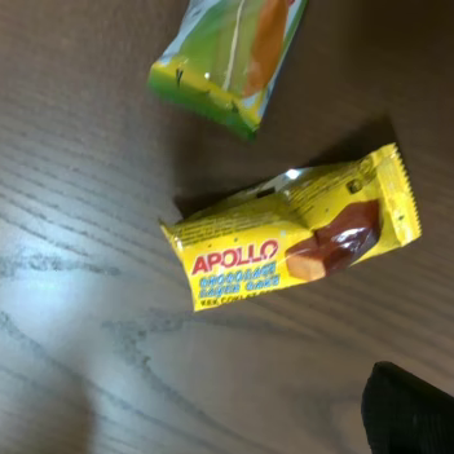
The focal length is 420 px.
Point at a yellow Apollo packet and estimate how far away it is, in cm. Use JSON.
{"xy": [326, 217], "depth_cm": 18.2}
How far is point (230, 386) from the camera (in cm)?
22.9
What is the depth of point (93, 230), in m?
0.210
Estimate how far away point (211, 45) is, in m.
0.165
